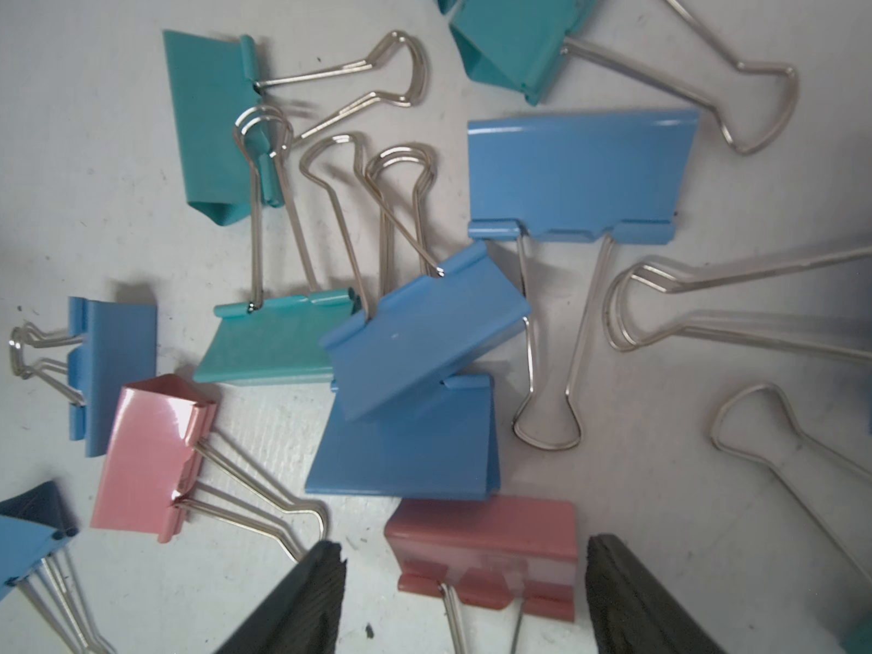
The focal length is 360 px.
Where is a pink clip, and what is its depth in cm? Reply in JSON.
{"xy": [486, 526], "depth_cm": 9.3}
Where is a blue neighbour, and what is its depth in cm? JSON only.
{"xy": [402, 448], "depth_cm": 9.4}
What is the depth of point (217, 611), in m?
0.133
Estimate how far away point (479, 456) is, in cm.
8.8
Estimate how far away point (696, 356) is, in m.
0.089
